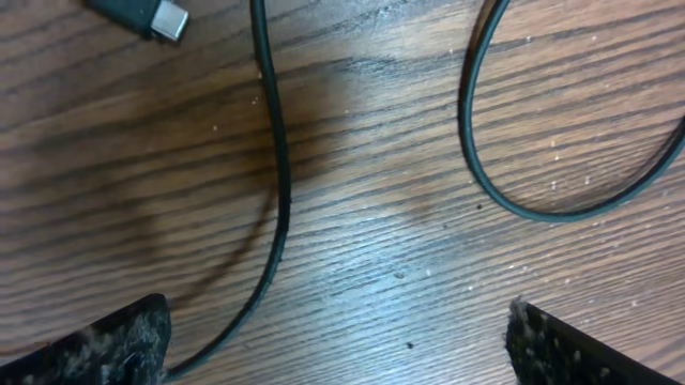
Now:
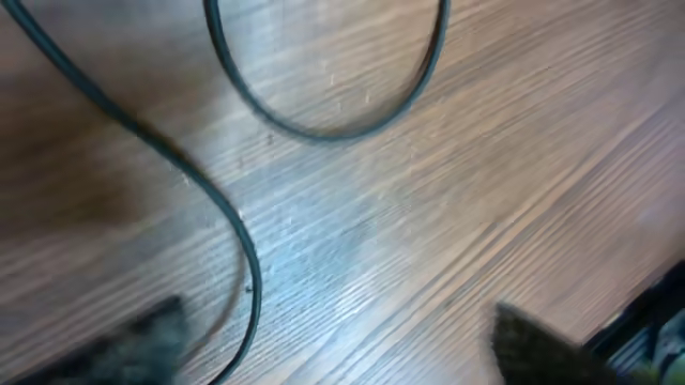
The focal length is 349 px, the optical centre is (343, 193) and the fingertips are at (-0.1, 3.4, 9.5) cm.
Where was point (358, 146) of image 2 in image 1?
[562, 225]
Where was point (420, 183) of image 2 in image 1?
[616, 274]
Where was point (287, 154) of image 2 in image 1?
[491, 220]
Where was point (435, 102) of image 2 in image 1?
[660, 193]
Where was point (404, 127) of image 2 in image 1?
[618, 213]
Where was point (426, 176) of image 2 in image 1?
[625, 268]
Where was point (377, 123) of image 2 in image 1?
[591, 205]
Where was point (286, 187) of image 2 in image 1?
[479, 252]
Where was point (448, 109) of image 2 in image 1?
[674, 202]
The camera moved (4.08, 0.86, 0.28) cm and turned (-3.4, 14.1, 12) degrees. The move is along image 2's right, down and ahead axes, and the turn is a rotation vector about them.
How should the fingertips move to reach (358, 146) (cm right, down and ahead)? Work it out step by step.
Same point in image 1: (562, 225)
Lens distortion: small
Corrected for the turn = (562, 225) rotated by (3.4, -14.1, -12) degrees = (456, 169)
Disparity in x = 456 - 358 = 98 px
Pixels from centre = 456 - 343 = 113 px
Depth = (focal length × move right - pixels from centre × move ahead) / disparity = (349 × 4.08 - 113 × 0.28) / 98 = (1423.92 - 31.64) / 98 = 1392.28 / 98 = 14.2 cm
Right of the camera = (x - centre x) × depth / focal length = (358 - 343) × 14.2 / 349 = 0.6 cm
Down from the camera = (y - centre y) × depth / focal length = (146 - 193) × 14.2 / 349 = -1.9 cm
Offset = (right, down, depth) - fingertips = (0.6, -1.9, 14.2) - (-0.1, 3.4, 9.5) = (0.7, -5.3, 4.7) cm
Would the fingertips close on that exact spot? no
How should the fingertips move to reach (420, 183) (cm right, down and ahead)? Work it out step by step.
Same point in image 1: (616, 274)
Lens distortion: small
Corrected for the turn = (616, 274) rotated by (3.4, -14.1, -12) degrees = (504, 201)
Disparity in x = 504 - 420 = 84 px
Pixels from centre = 504 - 343 = 161 px
Depth = (focal length × move right - pixels from centre × move ahead) / disparity = (349 × 4.08 - 161 × 0.28) / 84 = (1423.92 - 45.08) / 84 = 1378.84 / 84 = 16.4 cm
Right of the camera = (x - centre x) × depth / focal length = (420 - 343) × 16.4 / 349 = 3.6 cm
Down from the camera = (y - centre y) × depth / focal length = (183 - 193) × 16.4 / 349 = -0.5 cm
Offset = (right, down, depth) - fingertips = (3.6, -0.5, 16.4) - (-0.1, 3.4, 9.5) = (3.7, -3.9, 6.9) cm
Would the fingertips close on that exact spot? no
